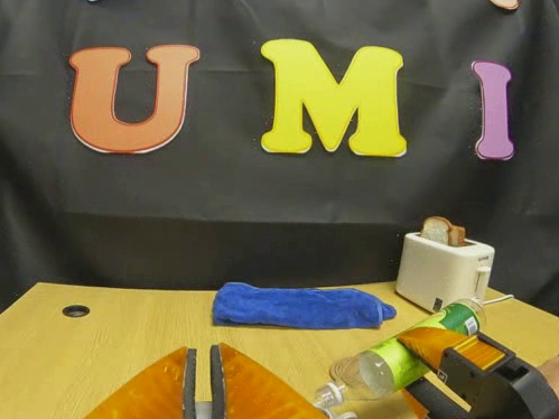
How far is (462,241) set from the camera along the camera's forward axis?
0.657 m

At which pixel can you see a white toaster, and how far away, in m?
(444,269), 0.618 m

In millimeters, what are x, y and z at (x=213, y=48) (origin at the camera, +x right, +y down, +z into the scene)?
(-130, -407, 715)

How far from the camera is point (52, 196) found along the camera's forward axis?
65.1cm

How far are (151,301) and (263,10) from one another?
76.5cm

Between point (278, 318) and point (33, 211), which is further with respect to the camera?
point (33, 211)

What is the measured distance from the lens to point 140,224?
68.7 cm

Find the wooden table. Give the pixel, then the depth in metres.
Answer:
[19, 375], 0.318 metres

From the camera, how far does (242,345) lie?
51.3 centimetres

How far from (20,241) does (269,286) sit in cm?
57.9

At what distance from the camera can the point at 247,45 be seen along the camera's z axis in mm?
716

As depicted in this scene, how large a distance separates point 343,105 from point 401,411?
0.652m

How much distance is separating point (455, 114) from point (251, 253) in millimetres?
614

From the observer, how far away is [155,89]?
696mm

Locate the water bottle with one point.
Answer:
(396, 363)

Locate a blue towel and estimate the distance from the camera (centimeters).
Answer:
(299, 306), 61.9 centimeters

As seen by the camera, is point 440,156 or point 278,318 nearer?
point 278,318

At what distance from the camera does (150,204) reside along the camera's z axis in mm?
689

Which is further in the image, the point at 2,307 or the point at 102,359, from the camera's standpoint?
the point at 2,307

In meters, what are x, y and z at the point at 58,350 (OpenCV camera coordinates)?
(-0.304, 0.238, 0.407)

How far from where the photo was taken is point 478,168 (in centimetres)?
80.3
